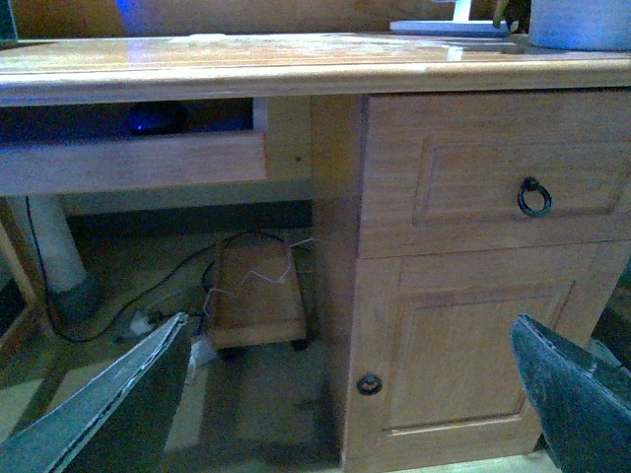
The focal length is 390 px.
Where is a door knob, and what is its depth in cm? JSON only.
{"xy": [370, 382], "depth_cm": 61.8}
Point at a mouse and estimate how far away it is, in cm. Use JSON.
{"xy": [151, 118], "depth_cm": 37.8}
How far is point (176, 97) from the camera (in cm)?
34.6
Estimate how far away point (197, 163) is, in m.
0.378
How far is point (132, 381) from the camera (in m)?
0.074
